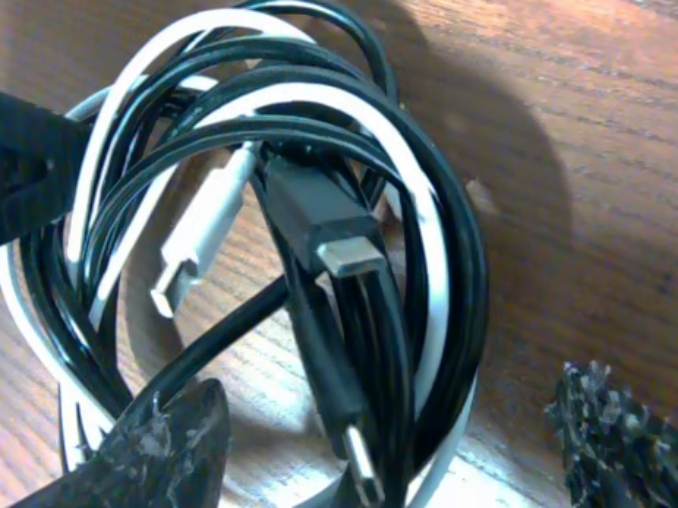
Prompt: Tell me if the spot at pixel (508,72) is beyond 8.9 in from the camera.
Response: no

Prompt: What's the distance from my viewpoint to the spot at pixel (442,456)?
Response: 3.4 in.

Prompt: I need to know: is the spot at pixel (72,376) nearer the camera than the spot at pixel (10,379) is?
Response: yes

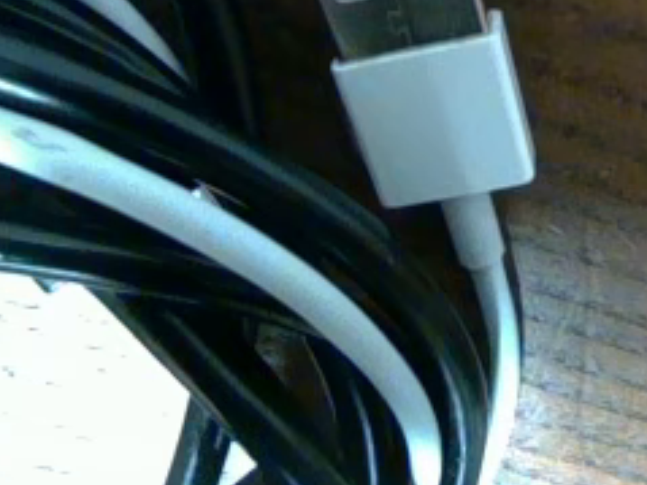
Prompt: Tell me if the spot at pixel (226,223) is beyond 7 in from the camera.
Response: no

Prompt: What's the distance from my viewpoint to the spot at pixel (109,71)?
Response: 2.6 in.

